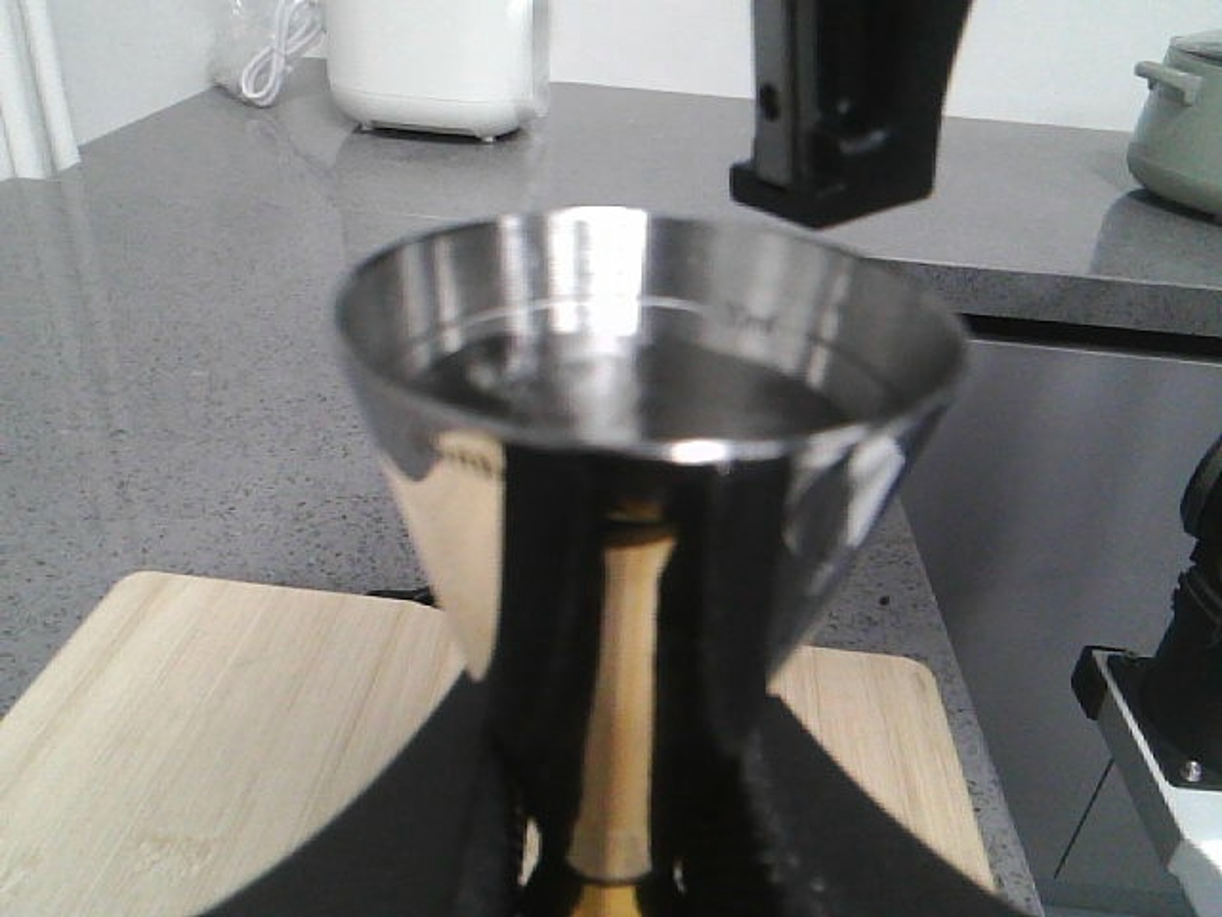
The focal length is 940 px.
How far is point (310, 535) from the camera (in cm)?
38.5
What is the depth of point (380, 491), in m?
0.42
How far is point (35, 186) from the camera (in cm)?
72.4
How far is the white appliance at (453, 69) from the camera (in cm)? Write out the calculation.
Real size ≈ 21.2 cm
Opposite edges: (329, 69), (547, 69)
Size in pixels = 547 - 329 = 218 px
Depth = focal length × real size / size in pixels = 940 × 21.2 / 218 = 91.4 cm
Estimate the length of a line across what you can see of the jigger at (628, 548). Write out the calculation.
Real size ≈ 3.6 cm
Opposite edges: (444, 607), (908, 459)
Size in pixels = √((908 - 444)² + (607 - 459)²) = 487 px
